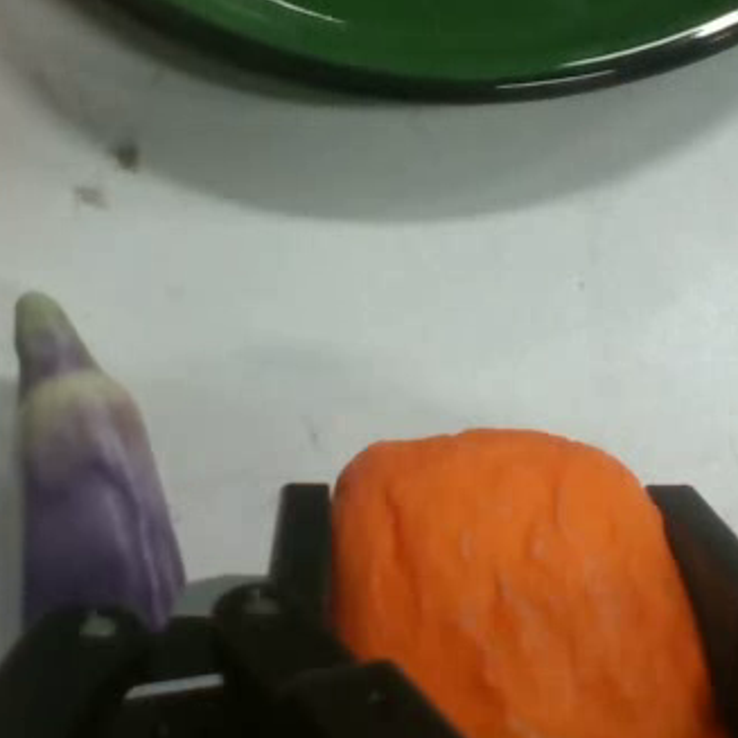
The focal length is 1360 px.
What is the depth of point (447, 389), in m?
0.256
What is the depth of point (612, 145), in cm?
27.5
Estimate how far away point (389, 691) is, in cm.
10.9
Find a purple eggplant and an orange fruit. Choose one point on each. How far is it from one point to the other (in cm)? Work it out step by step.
Purple eggplant: pixel (86, 479), depth ≈ 21.5 cm
Orange fruit: pixel (515, 590), depth ≈ 15.0 cm
Difference in the image plane ≈ 5.5 cm
Depth difference = 21.5 − 15.0 = 6.5 cm
Total distance = √(difference in the image plane² + depth difference²) = √(5.5² + 6.5²) = 8.5 cm
